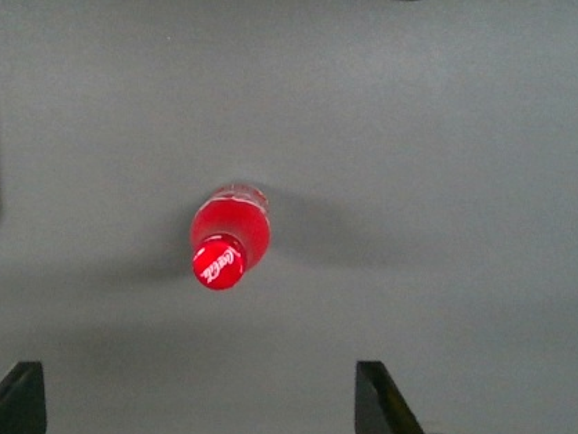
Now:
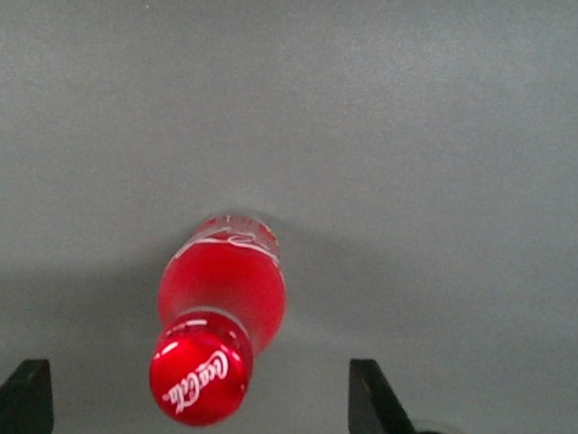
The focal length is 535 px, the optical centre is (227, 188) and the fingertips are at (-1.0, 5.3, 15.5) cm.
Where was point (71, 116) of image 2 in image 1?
[117, 119]
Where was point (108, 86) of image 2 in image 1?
[143, 96]
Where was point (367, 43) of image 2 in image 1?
[326, 58]
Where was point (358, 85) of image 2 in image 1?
[322, 88]
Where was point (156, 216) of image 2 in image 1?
[182, 187]
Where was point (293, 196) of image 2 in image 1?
[279, 169]
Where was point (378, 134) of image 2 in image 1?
[337, 123]
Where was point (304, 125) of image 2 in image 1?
[284, 118]
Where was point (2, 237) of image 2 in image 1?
[71, 206]
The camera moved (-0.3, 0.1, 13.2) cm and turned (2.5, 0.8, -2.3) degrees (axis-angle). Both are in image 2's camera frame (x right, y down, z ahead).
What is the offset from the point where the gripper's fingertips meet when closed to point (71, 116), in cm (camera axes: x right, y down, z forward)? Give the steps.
Same point in image 1: (117, 119)
Lens distortion: small
Without the rotation = (117, 119) rotated by (-2.5, -0.8, 2.3) degrees = (112, 138)
Parallax in x = 112 - 71 = 41 px
Pixels from centre = 112 - 227 = -115 px
Depth = (focal length * move right - pixels from centre * move ahead) / parallax = (535 * (-0.3) - (-115) * 13.2) / 41 = (-160.5 - (-1518)) / 41 = 1357.5 / 41 = 33.1 cm
Right of the camera = (x - centre x) * depth / focal length = (71 - 227) * 33.1 / 535 = -9.7 cm
Down from the camera = (y - centre y) * depth / focal length = (116 - 188) * 33.1 / 535 = -4.5 cm
Offset = (right, down, depth) - fingertips = (-9.7, -4.5, 33.1) - (-1.0, 5.3, 15.5) = (-8.7, -9.8, 17.6) cm
Is that point where the fingertips would close? no
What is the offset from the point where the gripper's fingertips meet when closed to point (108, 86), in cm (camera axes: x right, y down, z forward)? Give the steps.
Same point in image 1: (143, 96)
Lens distortion: small
Without the rotation = (143, 96) rotated by (-2.5, -0.8, 2.3) degrees = (139, 116)
Parallax in x = 139 - 108 = 31 px
Pixels from centre = 139 - 227 = -88 px
Depth = (focal length * move right - pixels from centre * move ahead) / parallax = (535 * (-0.3) - (-88) * 13.2) / 31 = (-160.5 - (-1161.6)) / 31 = 1001.1 / 31 = 32.3 cm
Right of the camera = (x - centre x) * depth / focal length = (108 - 227) * 32.3 / 535 = -7.2 cm
Down from the camera = (y - centre y) * depth / focal length = (86 - 188) * 32.3 / 535 = -6.2 cm
Offset = (right, down, depth) - fingertips = (-7.2, -6.2, 32.3) - (-1.0, 5.3, 15.5) = (-6.2, -11.5, 16.8) cm
Is that point where the fingertips would close? no
